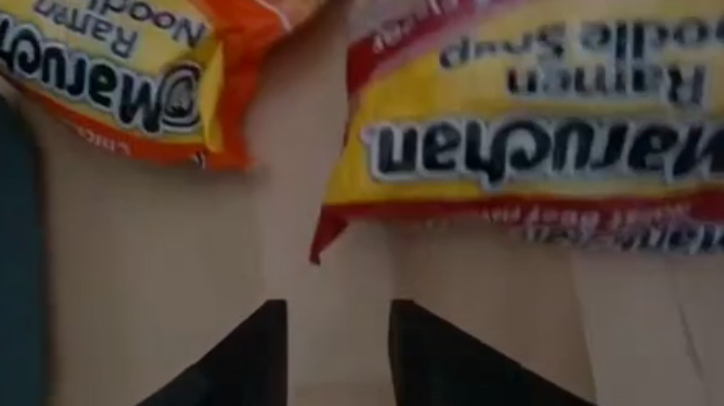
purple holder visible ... 0
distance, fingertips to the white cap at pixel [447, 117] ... no white cap in view
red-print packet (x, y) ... [591, 92]
